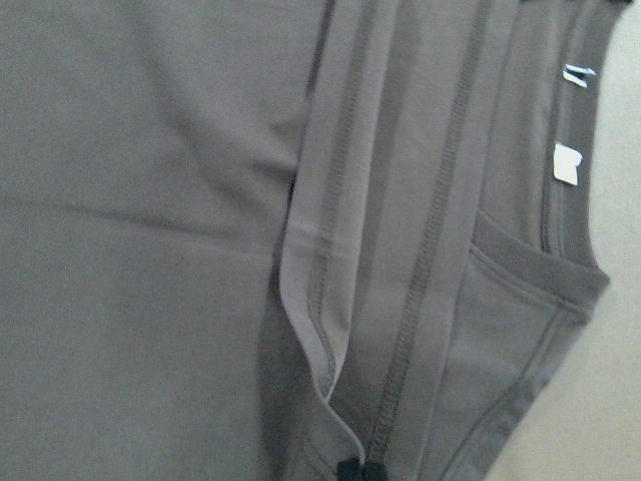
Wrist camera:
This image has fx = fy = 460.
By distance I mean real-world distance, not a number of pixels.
distance from the spot at pixel (314, 80) to the spot at pixel (509, 345) is roughly 16 centimetres
Between the spot at pixel (154, 276) and the spot at pixel (314, 80), the object deeper in the scene is the spot at pixel (314, 80).
Looking through the camera, the spot at pixel (473, 370) is about 20 centimetres away.
The distance between the lens and the spot at pixel (314, 264) is 21 centimetres.
Along the camera's viewing axis, the spot at pixel (412, 243) is 21 centimetres out.
